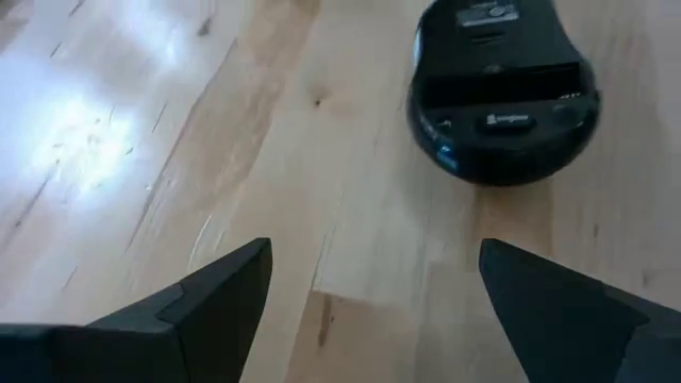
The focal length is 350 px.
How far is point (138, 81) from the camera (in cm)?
20.3
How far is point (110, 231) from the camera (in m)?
0.159
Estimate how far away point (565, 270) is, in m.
0.081
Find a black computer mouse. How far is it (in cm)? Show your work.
Location: (504, 97)
Edge pixels: (410, 93), (598, 93)
Size in the image = 598 - 410 = 188 px
Physical size ≈ 6.3 cm
Depth = focal length * physical size / size in the image = 350 * 6.3 / 188 = 11.7 cm
